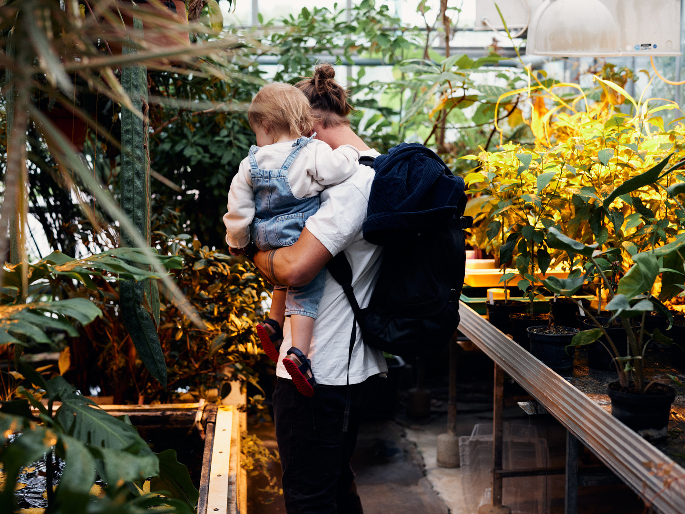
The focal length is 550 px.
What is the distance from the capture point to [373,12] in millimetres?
3562

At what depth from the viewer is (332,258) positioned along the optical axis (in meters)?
1.31

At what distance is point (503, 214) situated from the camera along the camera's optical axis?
172cm

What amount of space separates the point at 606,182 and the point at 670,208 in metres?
0.19

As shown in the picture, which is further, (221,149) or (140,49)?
(221,149)

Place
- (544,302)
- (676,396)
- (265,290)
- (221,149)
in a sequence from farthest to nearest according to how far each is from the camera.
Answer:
(221,149) → (265,290) → (544,302) → (676,396)

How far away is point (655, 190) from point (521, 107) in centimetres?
233

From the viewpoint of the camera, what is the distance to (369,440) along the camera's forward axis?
2.92 meters

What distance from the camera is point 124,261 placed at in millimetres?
885

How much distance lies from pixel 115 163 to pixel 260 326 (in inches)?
47.5

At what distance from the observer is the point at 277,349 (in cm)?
167

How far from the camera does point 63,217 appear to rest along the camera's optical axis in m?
2.46

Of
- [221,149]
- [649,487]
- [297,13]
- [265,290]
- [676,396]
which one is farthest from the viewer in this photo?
[297,13]

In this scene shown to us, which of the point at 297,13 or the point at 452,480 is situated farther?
the point at 297,13

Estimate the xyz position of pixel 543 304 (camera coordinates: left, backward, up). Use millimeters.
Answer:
(-595, -1626, -142)

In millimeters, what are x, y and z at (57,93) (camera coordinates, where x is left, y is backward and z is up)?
(343, -660, 197)

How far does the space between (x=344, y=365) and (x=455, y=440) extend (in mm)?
1530

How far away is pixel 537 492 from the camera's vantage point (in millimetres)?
1849

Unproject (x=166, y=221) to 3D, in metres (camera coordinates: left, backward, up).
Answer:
(0.74, -2.32, 0.15)

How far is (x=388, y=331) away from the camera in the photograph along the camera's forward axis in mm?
1325

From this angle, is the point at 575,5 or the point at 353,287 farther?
the point at 575,5

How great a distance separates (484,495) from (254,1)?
3.49m

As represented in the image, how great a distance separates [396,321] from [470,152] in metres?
2.32
